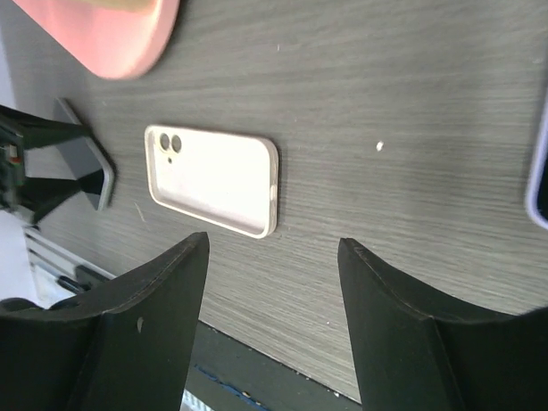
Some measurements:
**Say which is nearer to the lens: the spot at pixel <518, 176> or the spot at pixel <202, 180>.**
The spot at pixel <518, 176>

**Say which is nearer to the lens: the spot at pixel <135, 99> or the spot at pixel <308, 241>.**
The spot at pixel <308, 241>

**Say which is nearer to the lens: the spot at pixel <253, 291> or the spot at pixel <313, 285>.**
The spot at pixel <313, 285>

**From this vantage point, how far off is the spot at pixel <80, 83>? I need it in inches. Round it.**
16 inches

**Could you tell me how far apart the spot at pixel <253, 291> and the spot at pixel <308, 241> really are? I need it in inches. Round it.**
3 inches

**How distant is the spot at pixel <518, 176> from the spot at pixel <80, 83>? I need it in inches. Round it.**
17 inches

